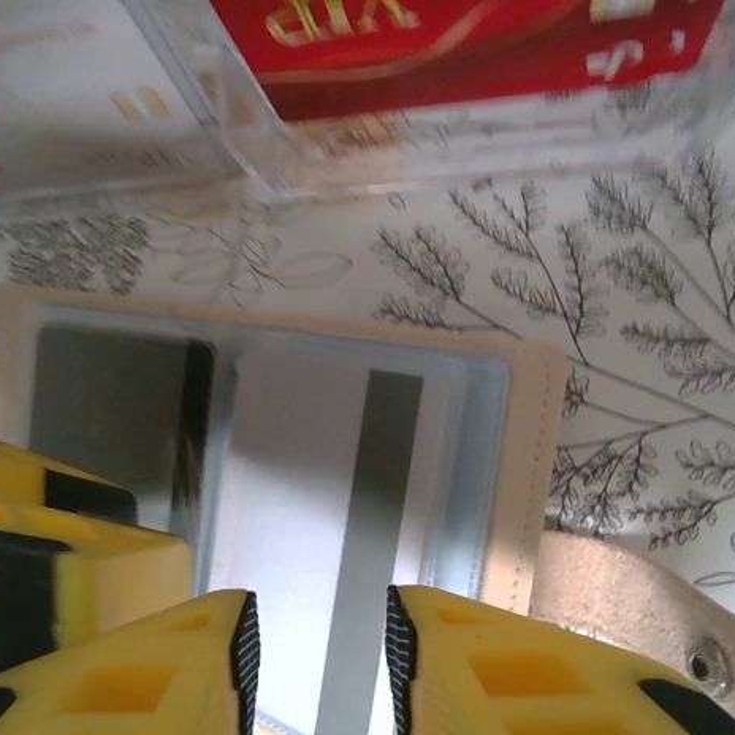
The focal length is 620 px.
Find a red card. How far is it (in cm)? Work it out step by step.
Position in the image: (330, 59)
Edges: (247, 60), (697, 60)
Span in pixels = 697 - 247 = 450 px
Actual span: about 9.4 cm
Depth = focal length * actual span / span in pixels = 620 * 9.4 / 450 = 13.0 cm
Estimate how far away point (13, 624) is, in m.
0.074
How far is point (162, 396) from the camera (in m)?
0.161
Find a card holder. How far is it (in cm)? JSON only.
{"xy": [333, 460], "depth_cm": 15.2}
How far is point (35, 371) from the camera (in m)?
0.177
